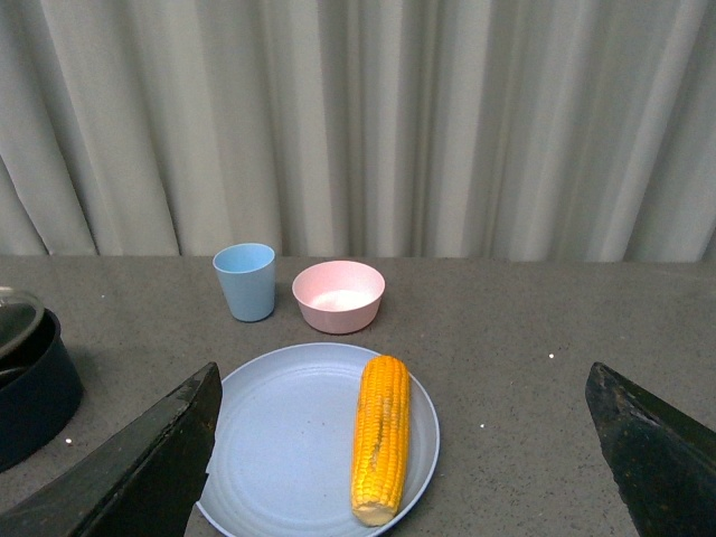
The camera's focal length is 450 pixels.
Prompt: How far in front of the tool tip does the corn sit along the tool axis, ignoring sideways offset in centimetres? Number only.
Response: 17.7

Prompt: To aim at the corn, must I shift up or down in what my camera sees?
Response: down

